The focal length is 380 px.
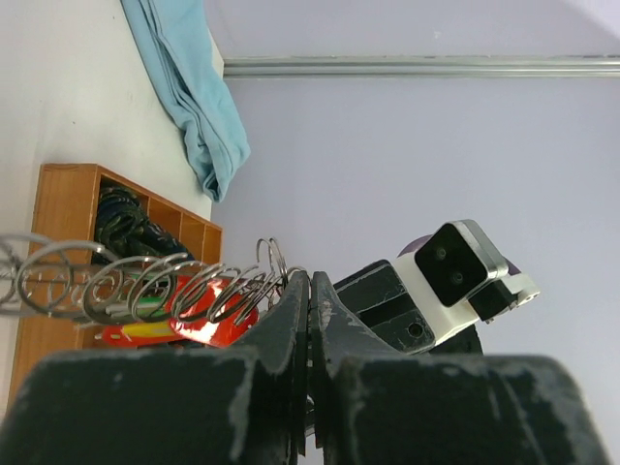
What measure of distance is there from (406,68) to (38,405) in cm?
88.6

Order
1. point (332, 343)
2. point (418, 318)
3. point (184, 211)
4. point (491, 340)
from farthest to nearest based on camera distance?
1. point (491, 340)
2. point (184, 211)
3. point (418, 318)
4. point (332, 343)

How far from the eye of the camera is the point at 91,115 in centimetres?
36.9

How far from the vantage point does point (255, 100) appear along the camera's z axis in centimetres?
83.3

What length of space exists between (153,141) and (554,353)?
0.76m

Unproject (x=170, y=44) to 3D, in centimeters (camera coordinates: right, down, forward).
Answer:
(-18.2, -23.6, 47.0)

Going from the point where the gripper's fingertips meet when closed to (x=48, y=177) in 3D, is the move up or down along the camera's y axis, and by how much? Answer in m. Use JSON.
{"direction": "up", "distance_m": 0.063}

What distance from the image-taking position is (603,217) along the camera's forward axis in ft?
2.41

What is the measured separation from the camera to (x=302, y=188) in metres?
0.79

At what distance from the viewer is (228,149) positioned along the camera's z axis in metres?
0.62

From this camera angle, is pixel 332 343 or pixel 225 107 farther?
pixel 225 107

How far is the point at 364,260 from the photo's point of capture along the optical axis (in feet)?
2.46

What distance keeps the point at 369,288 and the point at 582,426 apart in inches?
7.32

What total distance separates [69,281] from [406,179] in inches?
24.97

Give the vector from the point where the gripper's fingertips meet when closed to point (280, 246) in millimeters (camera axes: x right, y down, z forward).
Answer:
(-69, 11, 615)

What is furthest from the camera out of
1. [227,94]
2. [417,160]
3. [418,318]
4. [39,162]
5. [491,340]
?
[417,160]

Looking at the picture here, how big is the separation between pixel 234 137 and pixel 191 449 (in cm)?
66.9

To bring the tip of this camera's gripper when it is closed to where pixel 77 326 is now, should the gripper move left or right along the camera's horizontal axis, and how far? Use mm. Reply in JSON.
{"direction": "left", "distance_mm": 174}

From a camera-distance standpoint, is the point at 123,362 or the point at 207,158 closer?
the point at 123,362

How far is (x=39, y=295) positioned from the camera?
0.946ft

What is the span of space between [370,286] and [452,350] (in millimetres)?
99

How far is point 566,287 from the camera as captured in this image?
0.71 meters

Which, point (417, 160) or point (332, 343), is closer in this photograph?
point (332, 343)

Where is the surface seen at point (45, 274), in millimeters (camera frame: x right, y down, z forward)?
(-208, 33, 287)

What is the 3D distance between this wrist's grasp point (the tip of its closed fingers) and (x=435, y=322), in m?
0.11

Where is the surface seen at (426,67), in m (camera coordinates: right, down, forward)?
(0.237, -0.352, 0.804)

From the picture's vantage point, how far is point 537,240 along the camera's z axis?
73.5 centimetres
